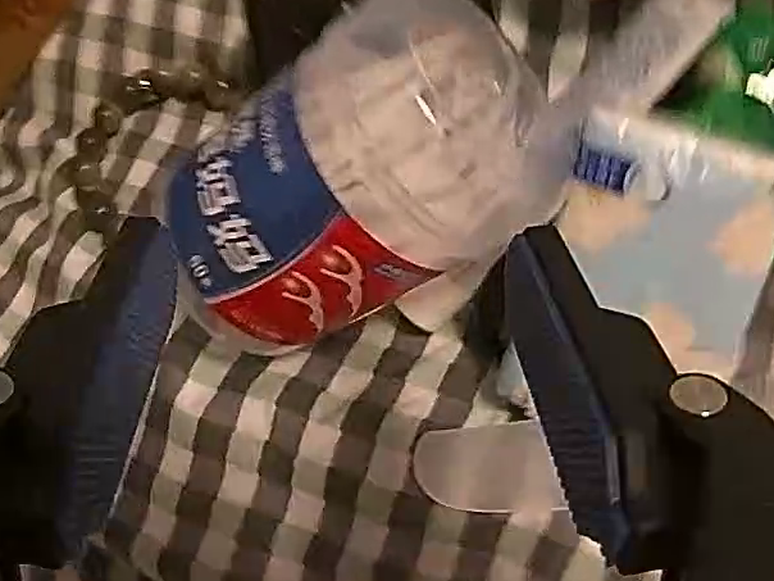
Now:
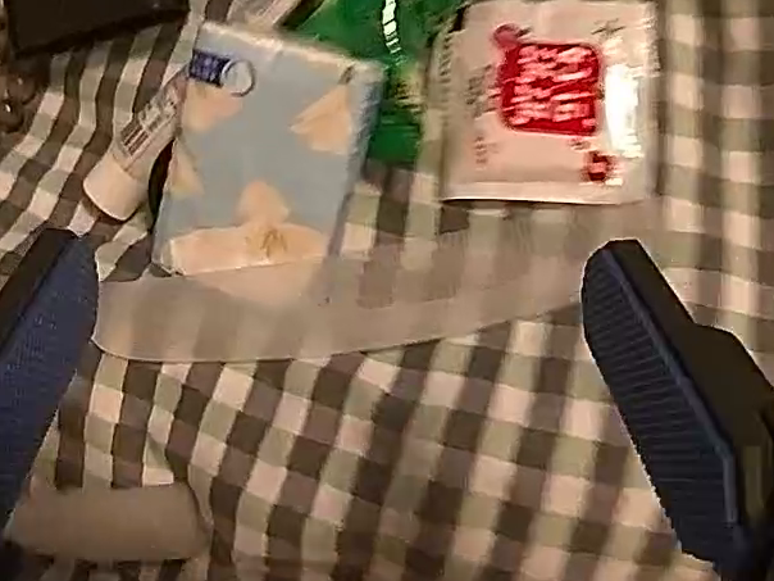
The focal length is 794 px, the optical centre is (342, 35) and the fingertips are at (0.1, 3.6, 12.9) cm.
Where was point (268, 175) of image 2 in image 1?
[673, 297]
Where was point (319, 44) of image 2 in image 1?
[719, 134]
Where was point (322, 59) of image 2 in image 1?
[747, 164]
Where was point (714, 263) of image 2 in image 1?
out of view
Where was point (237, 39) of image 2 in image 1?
[641, 134]
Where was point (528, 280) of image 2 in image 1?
out of view
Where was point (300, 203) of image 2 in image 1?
[706, 326]
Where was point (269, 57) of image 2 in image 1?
[683, 159]
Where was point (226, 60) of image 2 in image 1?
[630, 163]
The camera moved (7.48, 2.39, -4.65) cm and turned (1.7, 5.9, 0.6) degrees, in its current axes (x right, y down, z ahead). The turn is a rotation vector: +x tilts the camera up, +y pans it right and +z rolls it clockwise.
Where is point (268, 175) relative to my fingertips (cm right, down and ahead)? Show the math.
In image 1: (673, 297)
Lens distortion: too large to triangulate
Depth by eye: about 20.7 cm
Right of the camera = (x - centre x) * depth / focal length = (268 - 342) * 20.7 / 794 = -1.9 cm
Down from the camera = (y - centre y) * depth / focal length = (175 - 35) * 20.7 / 794 = 3.6 cm
From the fingertips = (right, down, depth) - fingertips = (-1.9, 3.6, 20.7) - (0.1, 3.6, 12.9) = (-2.0, 0.0, 7.8) cm
Between the fingers? no
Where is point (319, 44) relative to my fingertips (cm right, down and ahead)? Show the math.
In image 1: (719, 134)
Lens distortion: too large to triangulate
Depth by eye: about 21.5 cm
Right of the camera = (x - centre x) * depth / focal length = (319 - 342) * 21.5 / 794 = -0.6 cm
Down from the camera = (y - centre y) * depth / focal length = (44 - 35) * 21.5 / 794 = 0.2 cm
From the fingertips = (right, down, depth) - fingertips = (-0.6, 0.2, 21.5) - (0.1, 3.6, 12.9) = (-0.7, -3.4, 8.6) cm
Between the fingers? no
